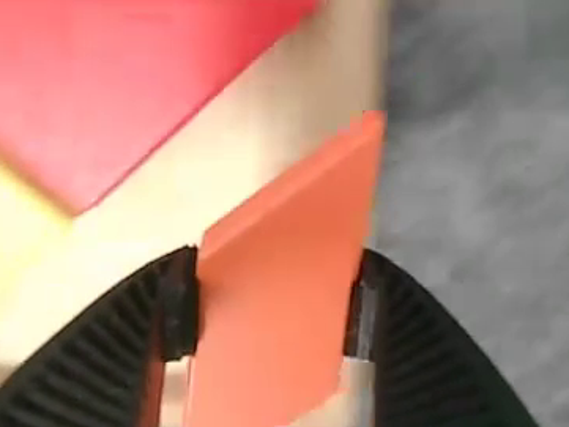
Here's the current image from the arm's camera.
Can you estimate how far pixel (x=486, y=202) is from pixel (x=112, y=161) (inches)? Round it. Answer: Roughly 3in
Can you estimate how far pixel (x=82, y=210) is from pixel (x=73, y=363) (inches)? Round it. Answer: Roughly 2in
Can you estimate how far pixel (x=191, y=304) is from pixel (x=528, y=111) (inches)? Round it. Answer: Roughly 3in
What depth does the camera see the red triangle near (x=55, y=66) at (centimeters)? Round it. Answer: Roughly 13cm
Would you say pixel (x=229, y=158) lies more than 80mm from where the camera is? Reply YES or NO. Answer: YES
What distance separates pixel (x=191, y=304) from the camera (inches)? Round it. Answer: Roughly 5in
